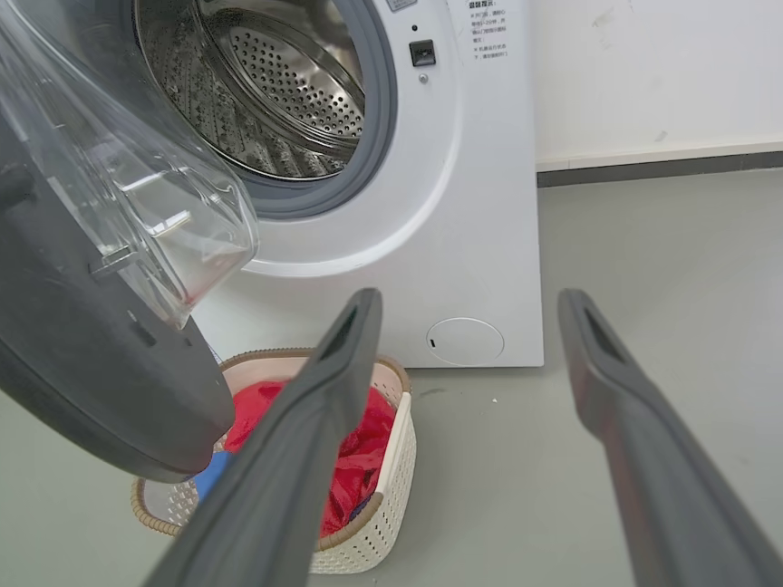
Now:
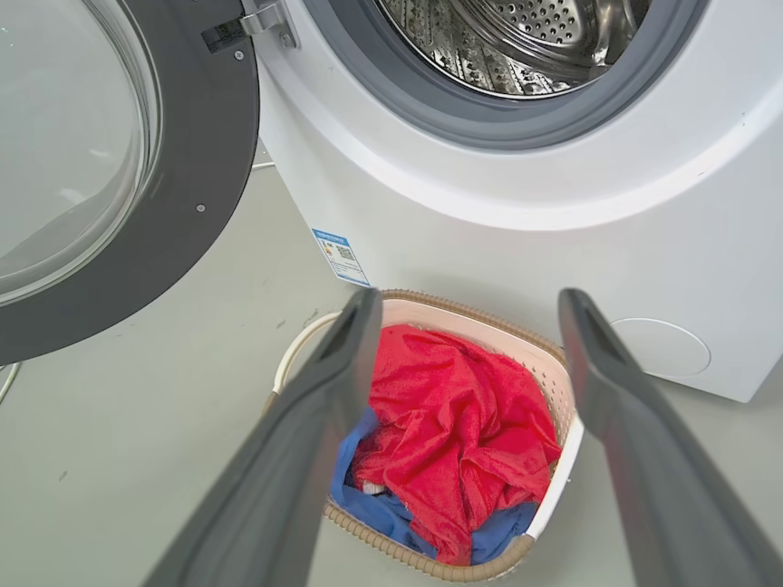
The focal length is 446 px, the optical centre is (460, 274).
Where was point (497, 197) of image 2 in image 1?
[312, 253]
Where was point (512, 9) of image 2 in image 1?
[310, 116]
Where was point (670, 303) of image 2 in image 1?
[458, 302]
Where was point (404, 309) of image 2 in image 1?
[258, 368]
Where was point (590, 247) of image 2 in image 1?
[389, 274]
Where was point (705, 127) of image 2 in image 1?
[427, 174]
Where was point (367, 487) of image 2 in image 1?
hidden
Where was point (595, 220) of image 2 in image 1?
[385, 253]
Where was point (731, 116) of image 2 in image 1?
[438, 165]
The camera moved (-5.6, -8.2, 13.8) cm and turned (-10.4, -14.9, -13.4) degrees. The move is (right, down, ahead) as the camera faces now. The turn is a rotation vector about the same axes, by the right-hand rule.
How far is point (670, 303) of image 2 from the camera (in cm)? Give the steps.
Same point in image 1: (458, 302)
Lens distortion: small
Corrected for the turn = (458, 302) rotated by (10.4, 14.9, 13.4) degrees = (579, 233)
Parallax in x = 579 - 670 = -91 px
Pixels from centre = 579 - 460 = 119 px
Depth = (focal length * move right - pixels from centre * move ahead) / parallax = (446 * (-5.6) - 119 * 13.8) / (-91) = (-2497.6 - 1642.2) / (-91) = -4139.8 / (-91) = 45.5 cm
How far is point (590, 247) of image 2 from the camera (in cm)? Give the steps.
Same point in image 1: (389, 274)
Lens distortion: small
Corrected for the turn = (389, 274) rotated by (10.4, 14.9, 13.4) degrees = (516, 190)
Parallax in x = 516 - 590 = -74 px
Pixels from centre = 516 - 460 = 56 px
Depth = (focal length * move right - pixels from centre * move ahead) / parallax = (446 * (-5.6) - 56 * 13.8) / (-74) = (-2497.6 - 772.8) / (-74) = -3270.4 / (-74) = 44.2 cm
